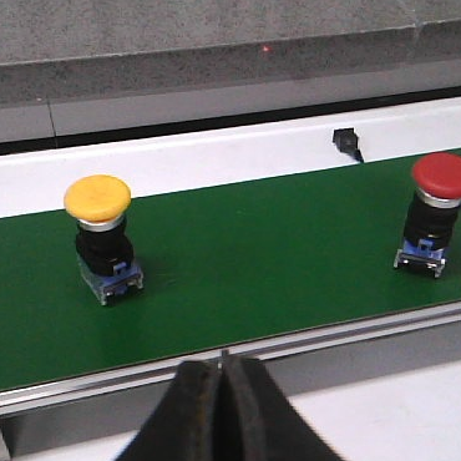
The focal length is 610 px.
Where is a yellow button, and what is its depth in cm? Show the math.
Pixel: (97, 198)
Endpoints: (65, 198), (130, 198)
Apparent size = 130 − 65 = 65 px
True size ≈ 3.5 cm
Distance from the camera = focal length × true size ÷ apparent size = 610 × 3.5 ÷ 65 = 32.8 cm
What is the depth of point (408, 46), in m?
0.625
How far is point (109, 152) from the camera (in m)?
0.617
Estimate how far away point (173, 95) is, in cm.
61.7
